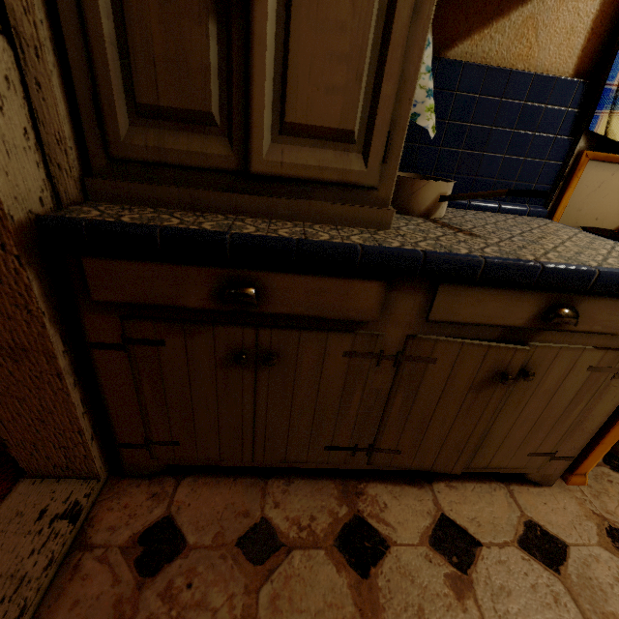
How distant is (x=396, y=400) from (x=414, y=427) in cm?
12

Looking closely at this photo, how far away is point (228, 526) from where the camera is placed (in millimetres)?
884

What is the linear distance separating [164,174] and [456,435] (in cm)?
103

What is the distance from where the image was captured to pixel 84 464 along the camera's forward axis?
0.89 meters

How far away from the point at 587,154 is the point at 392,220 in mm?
948

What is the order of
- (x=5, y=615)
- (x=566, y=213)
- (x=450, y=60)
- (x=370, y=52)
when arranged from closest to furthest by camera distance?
(x=370, y=52) → (x=5, y=615) → (x=450, y=60) → (x=566, y=213)

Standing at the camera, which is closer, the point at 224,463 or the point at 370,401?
the point at 370,401

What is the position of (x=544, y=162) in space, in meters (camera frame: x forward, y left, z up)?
(1.16, -0.88, 0.55)

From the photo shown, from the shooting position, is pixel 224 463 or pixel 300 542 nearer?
pixel 300 542

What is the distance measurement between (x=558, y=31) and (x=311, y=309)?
4.07 ft

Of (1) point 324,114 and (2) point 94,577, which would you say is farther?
(2) point 94,577

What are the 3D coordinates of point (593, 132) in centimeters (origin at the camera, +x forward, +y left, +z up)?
(111, -102, 64)

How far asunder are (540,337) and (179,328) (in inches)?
34.6

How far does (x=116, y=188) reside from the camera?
2.26ft

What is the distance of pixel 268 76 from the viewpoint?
23.7 inches

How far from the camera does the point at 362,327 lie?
0.74 metres

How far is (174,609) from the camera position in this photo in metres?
0.72

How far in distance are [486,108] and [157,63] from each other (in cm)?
104

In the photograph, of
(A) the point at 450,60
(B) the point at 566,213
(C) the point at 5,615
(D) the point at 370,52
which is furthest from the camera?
(B) the point at 566,213

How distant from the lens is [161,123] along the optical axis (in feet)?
2.13

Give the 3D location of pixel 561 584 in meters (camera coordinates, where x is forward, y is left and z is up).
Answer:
(0.85, -0.69, -0.75)

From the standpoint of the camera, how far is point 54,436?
83 centimetres

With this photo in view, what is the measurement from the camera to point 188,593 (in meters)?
0.75
